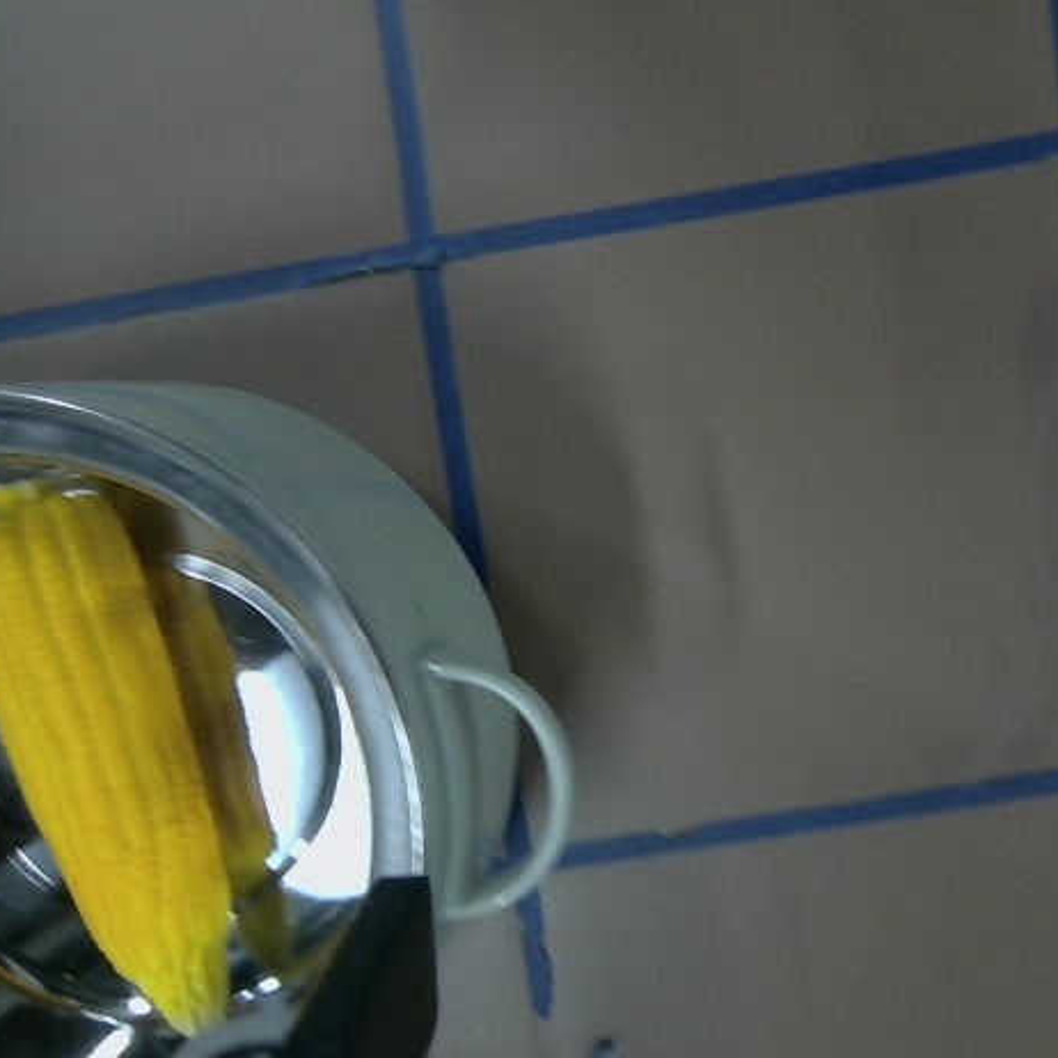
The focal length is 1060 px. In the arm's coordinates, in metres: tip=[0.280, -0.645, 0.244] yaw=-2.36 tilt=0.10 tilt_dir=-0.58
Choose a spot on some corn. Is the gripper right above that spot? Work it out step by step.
Corn: at (108, 708)
Spot straight below the gripper: (722, 658)
Gap right in the picture: about -0.181 m
Gap up in the picture: about 0.002 m
Picture right, in the arm's axes = (cos(yaw), sin(yaw)) = (cos(-2.36), sin(-2.36)) = (-0.710, -0.704)
Picture up, in the arm's axes = (-sin(yaw), cos(yaw)) = (0.704, -0.710)
Move = gap right * picture right + gap up * picture up = -0.181 * (-0.710, -0.704) + 0.002 * (0.704, -0.710) = (0.130, 0.126) m
Goal = tip + move = (0.280, -0.645) + (0.130, 0.126) = (0.410, -0.519) m
Distance to move = sqrt(0.130^2 + 0.126^2) = 0.181 m
Lined up (within 0.02 m)? 0.181 >= 0.02, so no
